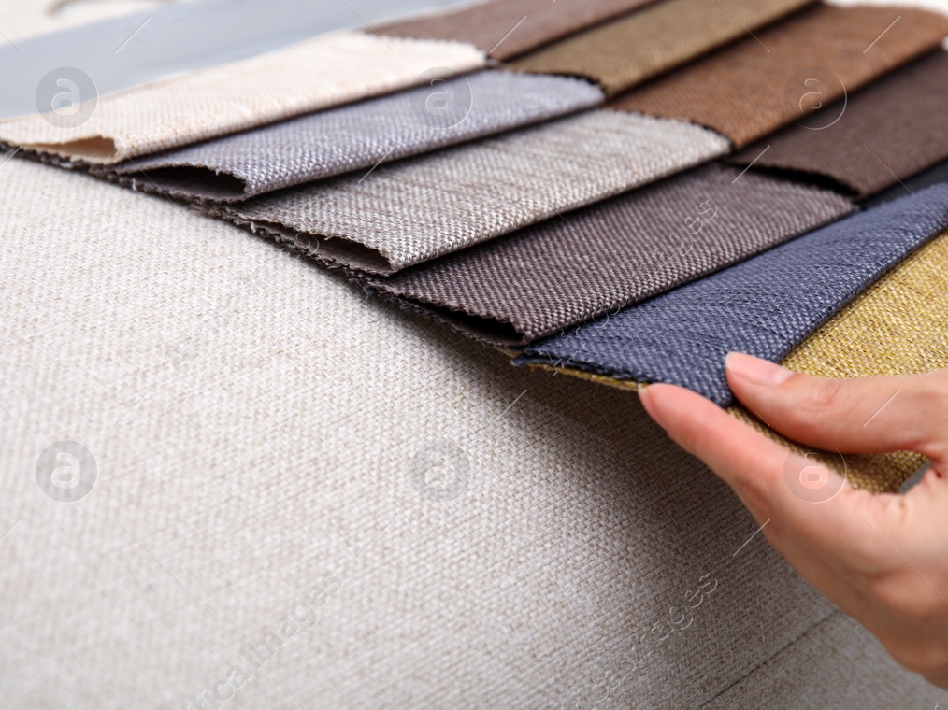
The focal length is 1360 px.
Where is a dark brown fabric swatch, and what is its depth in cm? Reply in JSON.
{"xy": [612, 253], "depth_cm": 32.7}
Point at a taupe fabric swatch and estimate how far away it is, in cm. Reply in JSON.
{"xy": [475, 191], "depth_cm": 33.4}
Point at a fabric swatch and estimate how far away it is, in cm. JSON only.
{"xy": [236, 95], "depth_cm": 36.5}
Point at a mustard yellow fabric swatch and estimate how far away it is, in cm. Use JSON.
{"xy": [944, 328], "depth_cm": 31.5}
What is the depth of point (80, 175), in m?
0.35
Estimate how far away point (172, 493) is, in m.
0.27
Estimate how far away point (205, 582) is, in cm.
26.3
